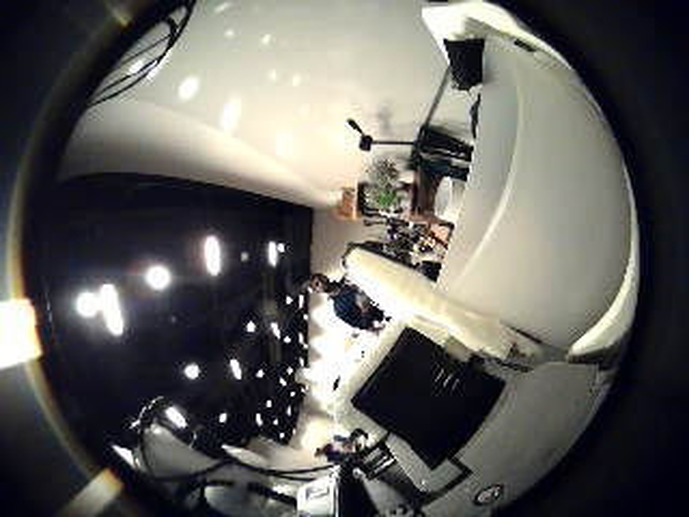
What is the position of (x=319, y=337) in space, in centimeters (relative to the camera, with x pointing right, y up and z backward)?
(-86.8, -288.8, -541.5)

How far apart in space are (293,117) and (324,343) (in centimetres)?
601.3

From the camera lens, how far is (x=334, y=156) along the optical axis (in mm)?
1348

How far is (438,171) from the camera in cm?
101.4

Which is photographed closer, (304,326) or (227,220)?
(227,220)

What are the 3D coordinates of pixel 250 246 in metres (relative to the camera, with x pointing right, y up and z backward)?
(-2.375, 0.214, -3.849)

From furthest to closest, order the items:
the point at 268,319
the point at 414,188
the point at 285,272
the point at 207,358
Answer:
the point at 285,272
the point at 268,319
the point at 207,358
the point at 414,188

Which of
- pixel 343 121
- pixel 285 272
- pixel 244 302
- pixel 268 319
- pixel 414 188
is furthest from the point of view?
pixel 285 272

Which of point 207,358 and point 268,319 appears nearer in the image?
point 207,358

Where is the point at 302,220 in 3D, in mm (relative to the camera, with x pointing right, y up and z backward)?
(-1548, 1266, -5934)

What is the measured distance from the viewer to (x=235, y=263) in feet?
11.184

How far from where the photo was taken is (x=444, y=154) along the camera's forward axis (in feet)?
2.343

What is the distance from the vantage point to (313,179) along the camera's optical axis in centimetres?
223.2

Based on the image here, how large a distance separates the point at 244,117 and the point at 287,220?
4649 millimetres

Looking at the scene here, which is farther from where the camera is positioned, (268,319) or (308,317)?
(308,317)

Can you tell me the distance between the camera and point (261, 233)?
4.176 metres

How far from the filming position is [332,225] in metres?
6.248

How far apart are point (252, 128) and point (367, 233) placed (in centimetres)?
511.8

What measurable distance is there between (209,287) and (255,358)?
89.20 inches

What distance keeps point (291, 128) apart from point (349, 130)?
15.14 inches

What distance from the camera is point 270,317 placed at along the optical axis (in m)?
4.363

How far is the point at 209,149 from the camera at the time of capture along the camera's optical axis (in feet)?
3.519

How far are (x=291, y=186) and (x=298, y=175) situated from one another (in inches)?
29.59
